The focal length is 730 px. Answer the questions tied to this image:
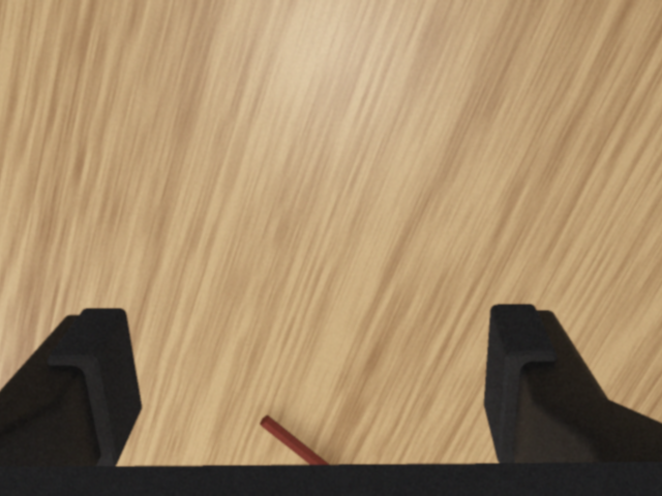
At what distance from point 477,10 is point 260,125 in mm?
76

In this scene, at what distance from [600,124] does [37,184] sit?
18.5 centimetres

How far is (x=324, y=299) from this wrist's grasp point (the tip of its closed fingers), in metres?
0.132

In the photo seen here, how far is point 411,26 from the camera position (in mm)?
219

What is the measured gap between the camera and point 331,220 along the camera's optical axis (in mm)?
247

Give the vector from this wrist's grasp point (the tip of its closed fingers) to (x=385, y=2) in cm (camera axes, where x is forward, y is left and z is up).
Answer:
(8.8, -2.0, 9.3)

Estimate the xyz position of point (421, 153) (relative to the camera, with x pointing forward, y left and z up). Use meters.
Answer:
(0.236, -0.030, 0.031)

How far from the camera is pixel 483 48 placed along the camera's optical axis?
0.726 ft

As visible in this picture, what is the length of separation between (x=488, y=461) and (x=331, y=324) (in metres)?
0.090

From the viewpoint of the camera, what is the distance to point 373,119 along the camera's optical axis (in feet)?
0.761

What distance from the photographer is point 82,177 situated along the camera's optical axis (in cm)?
24.3

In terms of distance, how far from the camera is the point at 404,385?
0.906 feet

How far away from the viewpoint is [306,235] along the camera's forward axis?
0.250 metres

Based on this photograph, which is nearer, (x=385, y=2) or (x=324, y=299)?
(x=385, y=2)

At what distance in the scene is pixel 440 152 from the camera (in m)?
0.236

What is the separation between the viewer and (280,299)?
261mm

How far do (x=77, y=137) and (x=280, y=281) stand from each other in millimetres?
82

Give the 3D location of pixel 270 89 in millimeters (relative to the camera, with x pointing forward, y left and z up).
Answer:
(229, 19, 50)

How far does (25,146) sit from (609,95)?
18.8cm

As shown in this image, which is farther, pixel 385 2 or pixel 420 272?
pixel 420 272

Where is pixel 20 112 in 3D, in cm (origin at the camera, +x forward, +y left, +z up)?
(23.4, 9.8, 4.3)

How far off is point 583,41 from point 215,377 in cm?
17.5
